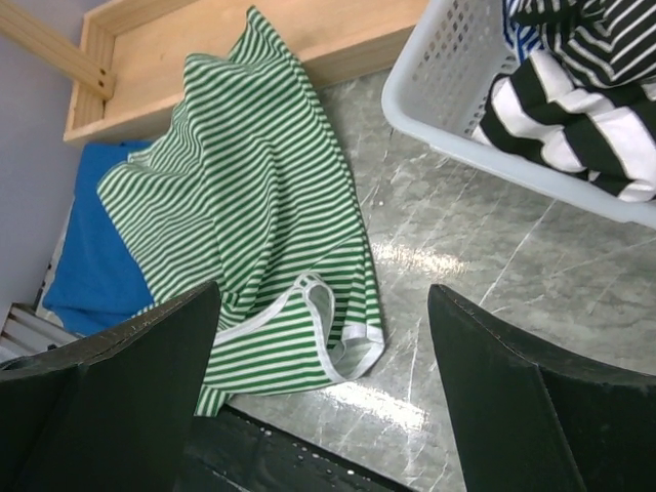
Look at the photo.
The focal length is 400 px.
> Distance the end effector must still advance to come level with the green-striped cloth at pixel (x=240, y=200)? Measure in cm. Just the number.
25.3
> What is the separation between the fingertips and the white basket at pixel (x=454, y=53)? Measure in cm. Just the number.
31.2
> Tell me whether the green-striped cloth is left or right of the end effector.
left
